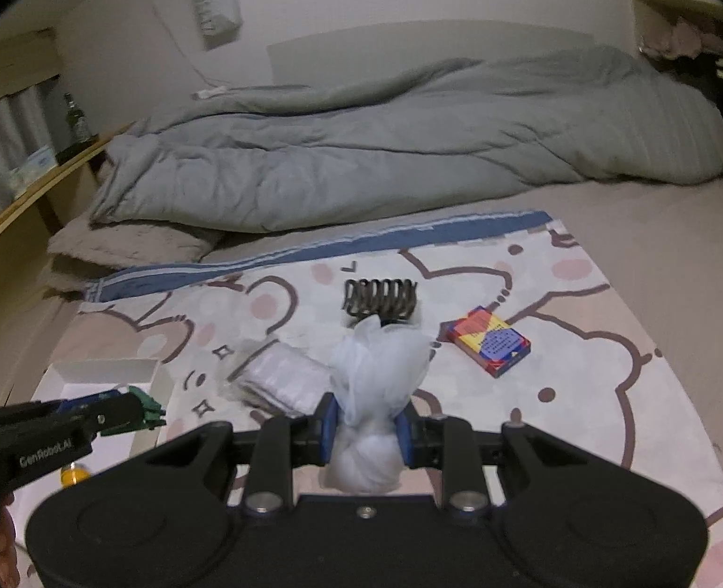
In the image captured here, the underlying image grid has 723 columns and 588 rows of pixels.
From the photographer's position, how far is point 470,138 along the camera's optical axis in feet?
2.144

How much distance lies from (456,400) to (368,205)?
44.3cm

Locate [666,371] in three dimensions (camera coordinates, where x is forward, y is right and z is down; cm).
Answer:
(27.6, 34.7, 8.1)

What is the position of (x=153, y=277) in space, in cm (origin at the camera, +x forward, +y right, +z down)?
(61.3, -41.6, -3.8)

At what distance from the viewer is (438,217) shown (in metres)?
0.649

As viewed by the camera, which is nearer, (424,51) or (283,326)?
(283,326)

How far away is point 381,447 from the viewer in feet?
0.390

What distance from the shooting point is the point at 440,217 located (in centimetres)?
64.8

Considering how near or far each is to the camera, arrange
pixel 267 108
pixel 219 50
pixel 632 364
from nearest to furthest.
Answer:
pixel 632 364, pixel 267 108, pixel 219 50

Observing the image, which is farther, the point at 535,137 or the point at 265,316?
the point at 535,137

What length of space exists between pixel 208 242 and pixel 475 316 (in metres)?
0.602

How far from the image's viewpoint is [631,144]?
23.74 inches

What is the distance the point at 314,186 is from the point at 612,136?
708 mm

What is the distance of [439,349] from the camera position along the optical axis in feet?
1.344

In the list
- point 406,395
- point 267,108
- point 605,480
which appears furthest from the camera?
point 267,108

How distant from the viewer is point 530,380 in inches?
13.50

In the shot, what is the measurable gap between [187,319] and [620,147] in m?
0.985

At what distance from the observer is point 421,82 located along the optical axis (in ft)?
2.854

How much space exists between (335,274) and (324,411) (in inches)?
16.43

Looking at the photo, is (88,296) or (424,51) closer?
(88,296)

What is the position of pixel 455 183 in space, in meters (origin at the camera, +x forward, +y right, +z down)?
(0.659, 0.187, -0.222)

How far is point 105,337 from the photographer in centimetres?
52.8

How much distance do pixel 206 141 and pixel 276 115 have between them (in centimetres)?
21.1
